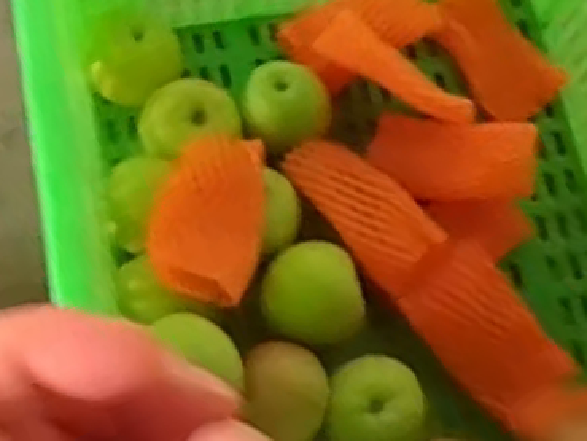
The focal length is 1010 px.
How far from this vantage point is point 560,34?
2.424 feet

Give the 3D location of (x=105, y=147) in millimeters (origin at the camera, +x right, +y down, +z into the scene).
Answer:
(-135, -53, 717)

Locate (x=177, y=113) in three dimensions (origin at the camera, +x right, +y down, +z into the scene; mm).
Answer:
(-77, -71, 663)

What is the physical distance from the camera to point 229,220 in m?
0.62

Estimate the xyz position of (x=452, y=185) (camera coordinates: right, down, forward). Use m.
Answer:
(0.106, -0.024, 0.686)

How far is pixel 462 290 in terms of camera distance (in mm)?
657

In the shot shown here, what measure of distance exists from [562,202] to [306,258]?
0.21m

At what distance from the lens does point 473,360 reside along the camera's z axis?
2.118ft

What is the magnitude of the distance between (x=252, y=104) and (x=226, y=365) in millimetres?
191

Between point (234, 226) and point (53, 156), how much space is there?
0.21 meters

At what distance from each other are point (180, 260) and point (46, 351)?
0.45m

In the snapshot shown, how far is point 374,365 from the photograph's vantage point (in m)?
0.62

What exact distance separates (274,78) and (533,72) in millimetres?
199

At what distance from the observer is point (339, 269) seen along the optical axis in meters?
0.62

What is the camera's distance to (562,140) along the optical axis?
2.425 ft

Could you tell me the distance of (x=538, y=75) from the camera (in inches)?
29.34

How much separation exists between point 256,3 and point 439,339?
0.27 metres

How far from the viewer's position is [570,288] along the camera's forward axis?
705 millimetres
